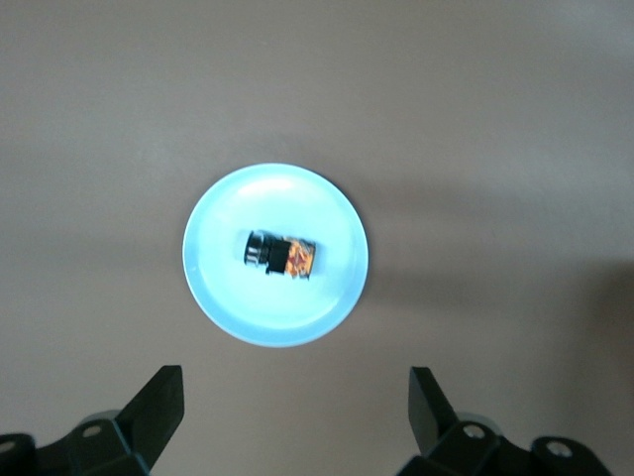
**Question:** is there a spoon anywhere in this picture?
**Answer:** no, there's no spoon in view.

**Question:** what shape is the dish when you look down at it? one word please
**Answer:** round

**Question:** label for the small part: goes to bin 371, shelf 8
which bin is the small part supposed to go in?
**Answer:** bin 371

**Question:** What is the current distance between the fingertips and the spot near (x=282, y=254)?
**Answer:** 21.2 centimeters

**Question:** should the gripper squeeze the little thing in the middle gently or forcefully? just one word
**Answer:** gently

